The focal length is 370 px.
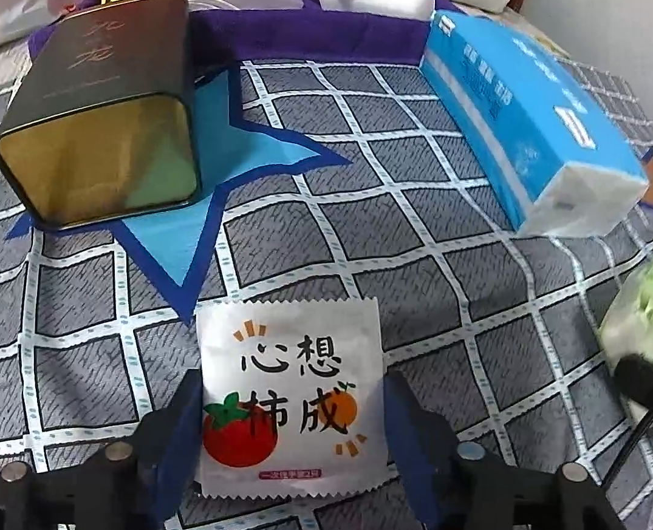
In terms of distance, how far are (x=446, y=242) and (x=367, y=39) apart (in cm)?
16.2

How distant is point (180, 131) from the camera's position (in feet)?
0.400

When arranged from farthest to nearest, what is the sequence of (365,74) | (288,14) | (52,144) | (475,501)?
(365,74), (288,14), (52,144), (475,501)

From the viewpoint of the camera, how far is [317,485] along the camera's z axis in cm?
10.0

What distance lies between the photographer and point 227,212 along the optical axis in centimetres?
15.4

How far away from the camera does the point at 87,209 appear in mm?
138

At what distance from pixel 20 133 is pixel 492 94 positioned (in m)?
0.216

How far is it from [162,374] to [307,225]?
81 millimetres

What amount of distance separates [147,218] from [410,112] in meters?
0.166

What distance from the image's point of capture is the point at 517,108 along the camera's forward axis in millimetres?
154

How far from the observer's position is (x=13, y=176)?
106 mm

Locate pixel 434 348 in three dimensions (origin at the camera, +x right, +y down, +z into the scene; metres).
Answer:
(0.042, 0.031, 0.136)

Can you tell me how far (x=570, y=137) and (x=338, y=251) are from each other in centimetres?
12.3

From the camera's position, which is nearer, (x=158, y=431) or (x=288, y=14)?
(x=158, y=431)

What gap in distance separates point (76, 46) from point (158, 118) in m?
0.070

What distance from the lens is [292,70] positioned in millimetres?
220

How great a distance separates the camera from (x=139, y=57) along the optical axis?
11.4cm

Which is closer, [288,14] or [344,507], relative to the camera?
[344,507]

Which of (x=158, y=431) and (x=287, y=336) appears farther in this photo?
(x=287, y=336)

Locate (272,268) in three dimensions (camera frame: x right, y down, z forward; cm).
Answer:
(-2.0, 0.1, 13.9)

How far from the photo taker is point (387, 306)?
13.8 centimetres

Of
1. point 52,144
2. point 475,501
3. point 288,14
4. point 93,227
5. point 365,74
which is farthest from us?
point 365,74

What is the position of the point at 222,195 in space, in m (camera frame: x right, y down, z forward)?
(-0.046, -0.031, 0.159)
